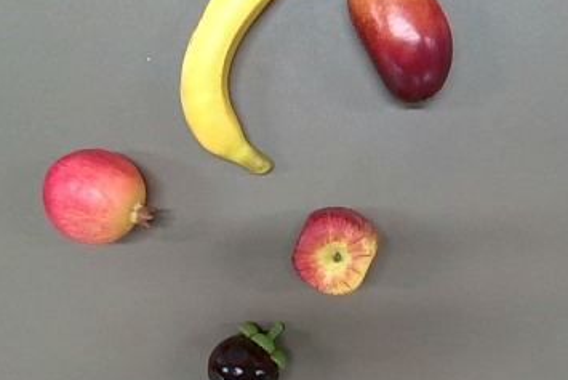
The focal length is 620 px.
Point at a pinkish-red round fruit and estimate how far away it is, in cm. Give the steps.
Location: (93, 186)
Opposite edges: (45, 211), (143, 182)
Size in pixels = √((143 - 45)² + (211 - 182)²) = 102 px
Real size ≈ 7.8 cm
Depth = focal length · real size / size in pixels = 620 · 7.8 / 102 = 47.4 cm
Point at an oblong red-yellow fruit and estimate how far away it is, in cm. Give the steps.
Location: (399, 18)
Opposite edges: (361, 41), (438, 1)
Size in pixels = √((438 - 361)² + (41 - 1)²) = 87 px
Real size ≈ 6.3 cm
Depth = focal length · real size / size in pixels = 620 · 6.3 / 87 = 44.9 cm
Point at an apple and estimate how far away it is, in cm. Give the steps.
Location: (338, 241)
Opposite edges: (315, 289), (354, 210)
Size in pixels = √((354 - 315)² + (289 - 210)²) = 88 px
Real size ≈ 7.0 cm
Depth = focal length · real size / size in pixels = 620 · 7.0 / 88 = 49.3 cm
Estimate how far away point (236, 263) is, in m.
0.55
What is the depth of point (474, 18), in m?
0.50
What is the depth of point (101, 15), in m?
0.51
